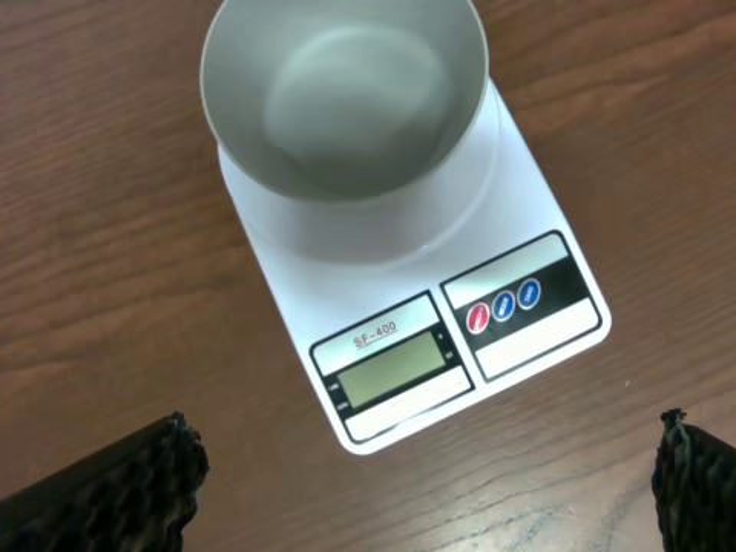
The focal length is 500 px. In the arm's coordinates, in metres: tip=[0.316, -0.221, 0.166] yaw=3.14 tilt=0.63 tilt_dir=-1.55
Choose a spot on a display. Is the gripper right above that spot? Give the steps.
Display: at (410, 359)
Where the gripper would land: (435, 398)
Offset right in the image: about -0.013 m
Offset up in the image: about 0.020 m
Image right, in the arm's axes = (cos(yaw), sin(yaw)) = (cos(3.14), sin(3.14)) = (-1.000, 0.002)
Image up, in the arm's axes = (-sin(yaw), cos(yaw)) = (-0.002, -1.000)
Move = offset right * image right + offset up * image up = -0.013 * (-1.000, 0.002) + 0.020 * (-0.002, -1.000) = (0.013, -0.020) m
Target = tip + move = (0.316, -0.221) + (0.013, -0.020) = (0.329, -0.241) m
Length of the move = sqrt(0.013^2 + (-0.020)^2) = 0.024 m
Lined up (within 0.02 m)? 0.024 >= 0.02, so no
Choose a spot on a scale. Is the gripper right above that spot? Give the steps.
Scale: at (437, 293)
Where the gripper would land: (435, 398)
Offset right in the image: about 0.001 m
Offset up in the image: about 0.052 m
Image right, in the arm's axes = (cos(yaw), sin(yaw)) = (cos(3.14), sin(3.14)) = (-1.000, 0.002)
Image up, in the arm's axes = (-sin(yaw), cos(yaw)) = (-0.002, -1.000)
Move = offset right * image right + offset up * image up = 0.001 * (-1.000, 0.002) + 0.052 * (-0.002, -1.000) = (-0.001, -0.052) m
Target = tip + move = (0.316, -0.221) + (-0.001, -0.052) = (0.315, -0.273) m
Length of the move = sqrt((-0.001)^2 + (-0.052)^2) = 0.052 m
Lined up (within 0.02 m)? 0.052 >= 0.02, so no
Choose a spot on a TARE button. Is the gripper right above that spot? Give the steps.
TARE button: at (502, 307)
Where the gripper would land: (435, 398)
Offset right in the image: about 0.034 m
Offset up in the image: about 0.046 m
Image right, in the arm's axes = (cos(yaw), sin(yaw)) = (cos(3.14), sin(3.14)) = (-1.000, 0.002)
Image up, in the arm's axes = (-sin(yaw), cos(yaw)) = (-0.002, -1.000)
Move = offset right * image right + offset up * image up = 0.034 * (-1.000, 0.002) + 0.046 * (-0.002, -1.000) = (-0.034, -0.046) m
Target = tip + move = (0.316, -0.221) + (-0.034, -0.046) = (0.282, -0.267) m
Length of the move = sqrt((-0.034)^2 + (-0.046)^2) = 0.057 m
Lined up (within 0.02 m)? 0.057 >= 0.02, so no
